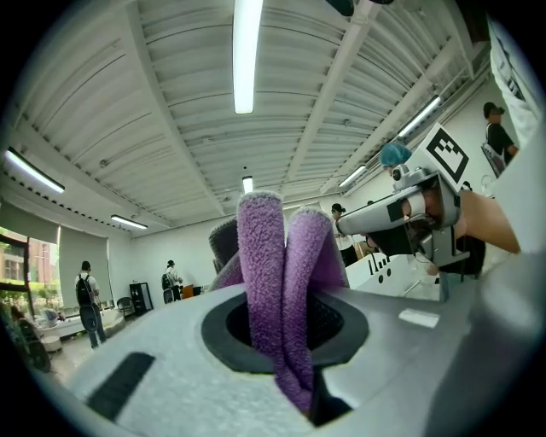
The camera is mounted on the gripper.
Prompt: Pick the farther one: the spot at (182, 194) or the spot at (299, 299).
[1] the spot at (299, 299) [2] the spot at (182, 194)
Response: 2

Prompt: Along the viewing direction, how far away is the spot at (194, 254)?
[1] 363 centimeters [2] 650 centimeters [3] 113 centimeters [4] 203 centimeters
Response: 1

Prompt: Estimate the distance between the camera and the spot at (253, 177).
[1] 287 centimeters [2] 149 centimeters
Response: 1

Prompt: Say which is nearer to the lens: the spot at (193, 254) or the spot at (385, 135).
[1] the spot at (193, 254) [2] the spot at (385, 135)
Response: 2

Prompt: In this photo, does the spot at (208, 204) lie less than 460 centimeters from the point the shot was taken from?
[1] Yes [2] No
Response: 1

